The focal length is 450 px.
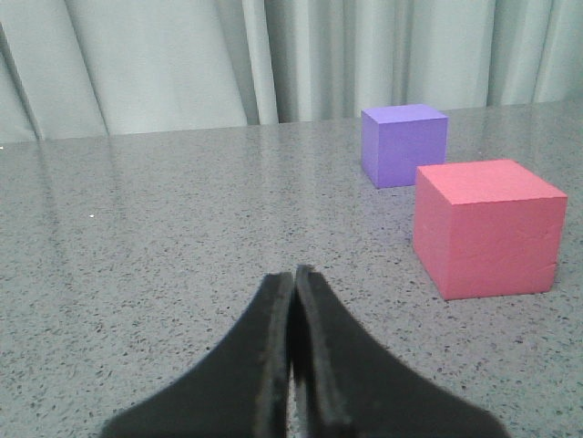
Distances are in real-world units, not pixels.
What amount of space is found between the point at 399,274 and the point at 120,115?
1.616ft

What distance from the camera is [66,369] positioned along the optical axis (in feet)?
0.718

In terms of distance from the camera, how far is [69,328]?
24.7 centimetres

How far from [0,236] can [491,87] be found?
2.121 ft

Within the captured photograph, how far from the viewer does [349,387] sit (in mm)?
67

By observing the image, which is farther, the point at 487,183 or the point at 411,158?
the point at 411,158

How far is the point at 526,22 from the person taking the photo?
2.025 ft

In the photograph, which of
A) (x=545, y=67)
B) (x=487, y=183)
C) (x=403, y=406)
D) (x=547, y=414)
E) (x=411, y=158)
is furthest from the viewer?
(x=545, y=67)

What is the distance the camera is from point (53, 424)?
19.0 cm

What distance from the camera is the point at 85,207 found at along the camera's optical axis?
404mm

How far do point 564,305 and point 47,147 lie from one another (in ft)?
1.977

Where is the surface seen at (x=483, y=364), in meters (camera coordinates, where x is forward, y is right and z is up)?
(0.205, 0.087, -0.075)

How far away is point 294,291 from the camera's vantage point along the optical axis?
113 mm

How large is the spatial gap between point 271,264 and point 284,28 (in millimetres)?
418

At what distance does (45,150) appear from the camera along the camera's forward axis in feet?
1.916

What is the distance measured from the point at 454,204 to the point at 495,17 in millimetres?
523

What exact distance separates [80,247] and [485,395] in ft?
0.929

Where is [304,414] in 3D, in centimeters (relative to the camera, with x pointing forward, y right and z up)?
(9.0, 0.2, -4.3)

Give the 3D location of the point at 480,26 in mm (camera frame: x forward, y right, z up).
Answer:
(613, 256, 235)

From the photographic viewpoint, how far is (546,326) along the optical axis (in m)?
0.225

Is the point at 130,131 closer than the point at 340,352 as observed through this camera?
No

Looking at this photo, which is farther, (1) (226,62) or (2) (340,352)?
(1) (226,62)

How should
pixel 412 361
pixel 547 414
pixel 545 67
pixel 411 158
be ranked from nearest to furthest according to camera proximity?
1. pixel 547 414
2. pixel 412 361
3. pixel 411 158
4. pixel 545 67
